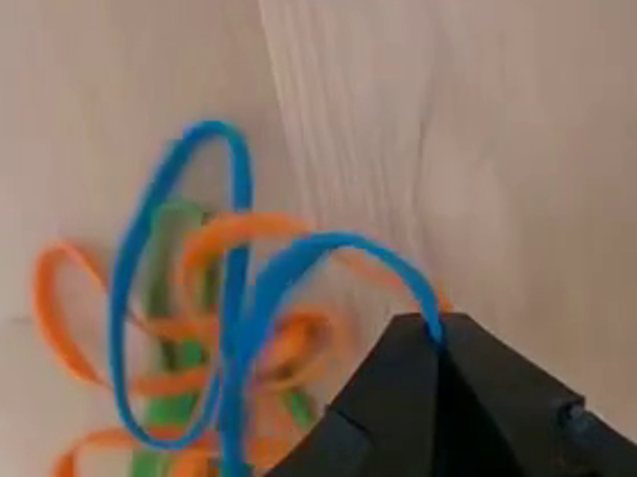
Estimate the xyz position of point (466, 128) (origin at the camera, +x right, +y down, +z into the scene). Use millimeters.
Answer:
(33, -24, 160)

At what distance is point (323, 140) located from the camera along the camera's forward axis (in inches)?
6.74

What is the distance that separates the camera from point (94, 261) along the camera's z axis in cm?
19.2

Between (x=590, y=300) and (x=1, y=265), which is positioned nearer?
(x=590, y=300)

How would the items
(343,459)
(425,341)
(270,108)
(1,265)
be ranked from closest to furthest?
1. (343,459)
2. (425,341)
3. (270,108)
4. (1,265)

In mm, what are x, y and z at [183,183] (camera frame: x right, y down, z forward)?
(-32, -13, 183)

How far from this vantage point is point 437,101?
0.162 meters

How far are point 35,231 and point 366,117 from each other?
0.094 m

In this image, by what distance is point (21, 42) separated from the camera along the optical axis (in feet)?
0.656

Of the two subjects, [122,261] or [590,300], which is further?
[122,261]

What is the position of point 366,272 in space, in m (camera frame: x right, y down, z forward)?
(0.011, 0.008, 0.167)

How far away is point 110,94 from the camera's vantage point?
0.191 m

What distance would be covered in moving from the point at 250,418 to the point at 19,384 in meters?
0.069

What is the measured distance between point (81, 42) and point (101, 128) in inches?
0.92

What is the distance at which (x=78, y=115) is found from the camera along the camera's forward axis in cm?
19.4

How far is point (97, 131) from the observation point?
0.192 m

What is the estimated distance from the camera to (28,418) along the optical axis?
199mm

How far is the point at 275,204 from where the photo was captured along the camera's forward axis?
0.175 meters

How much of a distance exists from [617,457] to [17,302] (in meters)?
0.173

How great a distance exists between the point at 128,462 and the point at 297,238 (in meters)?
0.071

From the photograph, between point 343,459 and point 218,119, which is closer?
point 343,459

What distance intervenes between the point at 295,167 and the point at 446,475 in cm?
9.6

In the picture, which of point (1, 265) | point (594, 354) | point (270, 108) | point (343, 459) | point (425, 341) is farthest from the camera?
point (1, 265)
